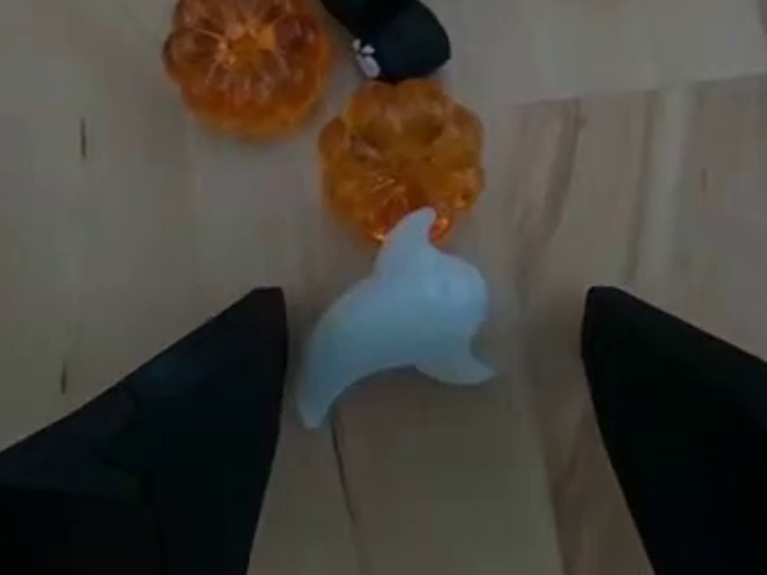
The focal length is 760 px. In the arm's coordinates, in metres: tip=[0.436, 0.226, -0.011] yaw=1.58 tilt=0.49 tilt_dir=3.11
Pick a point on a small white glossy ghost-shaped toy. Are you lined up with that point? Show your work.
Small white glossy ghost-shaped toy: pixel (396, 322)
Going straight down, the gripper lands at: (434, 314)
Gap right in the image: about -0.006 m
Gap up in the image: about -0.001 m
Image right, in the arm's axes = (cos(yaw), sin(yaw)) = (cos(1.58), sin(1.58)) = (-0.009, 1.000)
Image up, in the arm's axes = (-sin(yaw), cos(yaw)) = (-1.000, -0.009)
Move = gap right * image right + gap up * image up = -0.006 * (-0.009, 1.000) + (-0.001) * (-1.000, -0.009) = (0.001, -0.006) m
Target = tip + move = (0.436, 0.226) + (0.001, -0.006) = (0.437, 0.220) m
Length of the move = sqrt(0.001^2 + (-0.006)^2) = 0.006 m
Lined up (within 0.02 m)? 0.006 < 0.02, so yes
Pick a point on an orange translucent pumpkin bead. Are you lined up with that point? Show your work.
Orange translucent pumpkin bead: pixel (403, 153)
Going straight down, the gripper lands at: (434, 314)
Gap right in the image: about -0.006 m
Gap up in the image: about 0.022 m
Image right, in the arm's axes = (cos(yaw), sin(yaw)) = (cos(1.58), sin(1.58)) = (-0.009, 1.000)
Image up, in the arm's axes = (-sin(yaw), cos(yaw)) = (-1.000, -0.009)
Move = gap right * image right + gap up * image up = -0.006 * (-0.009, 1.000) + 0.022 * (-1.000, -0.009) = (-0.022, -0.006) m
Target = tip + move = (0.436, 0.226) + (-0.022, -0.006) = (0.414, 0.220) m
Length of the move = sqrt((-0.022)^2 + (-0.006)^2) = 0.023 m
Lined up (within 0.02 m)? 0.023 >= 0.02, so no
